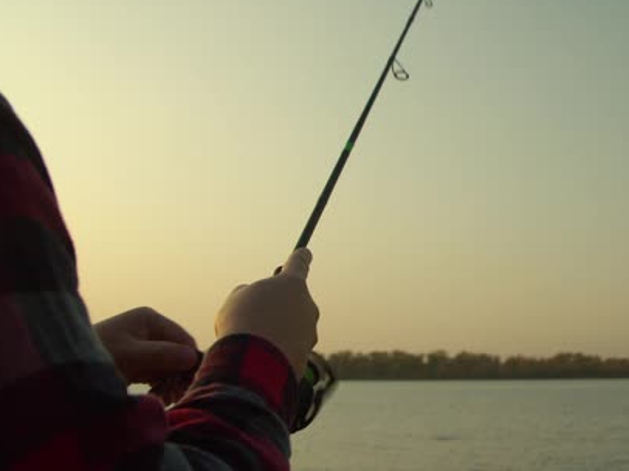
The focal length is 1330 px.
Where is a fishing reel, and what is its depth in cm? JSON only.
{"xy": [305, 389], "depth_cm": 113.3}
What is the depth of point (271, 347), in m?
0.99
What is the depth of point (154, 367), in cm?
113.9
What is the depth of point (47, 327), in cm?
77.8
